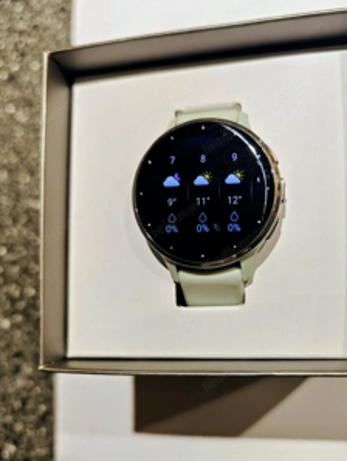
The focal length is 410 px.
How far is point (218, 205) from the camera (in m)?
0.116
